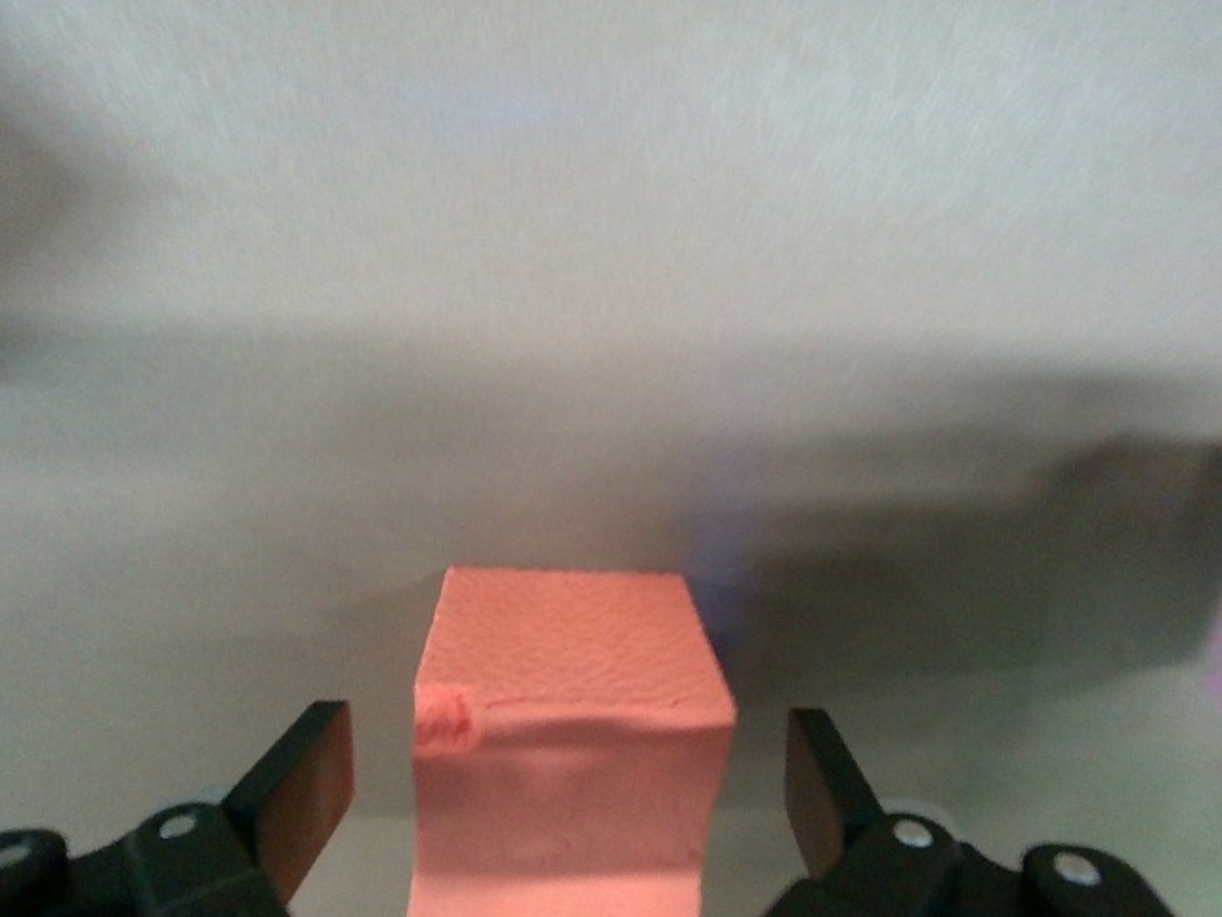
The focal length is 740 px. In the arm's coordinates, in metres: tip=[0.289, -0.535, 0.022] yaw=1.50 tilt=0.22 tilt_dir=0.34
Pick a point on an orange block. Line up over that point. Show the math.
Orange block: pixel (575, 734)
Going straight down, the gripper lands at: (570, 746)
Gap right in the image ≈ 0.001 m
Gap up in the image ≈ 0.024 m
Image right, in the arm's axes = (cos(yaw), sin(yaw)) = (cos(1.50), sin(1.50)) = (0.071, 0.997)
Image up, in the arm's axes = (-sin(yaw), cos(yaw)) = (-0.997, 0.071)
Move = gap right × image right + gap up × image up = 0.001 × (0.071, 0.997) + 0.024 × (-0.997, 0.071) = (-0.024, 0.003) m
Goal = tip + move = (0.289, -0.535) + (-0.024, 0.003) = (0.265, -0.532) m
Distance to move = √((-0.024)² + 0.003²) = 0.024 m
Already lined up (within 0.02 m)? 0.024 ≥ 0.02, so no
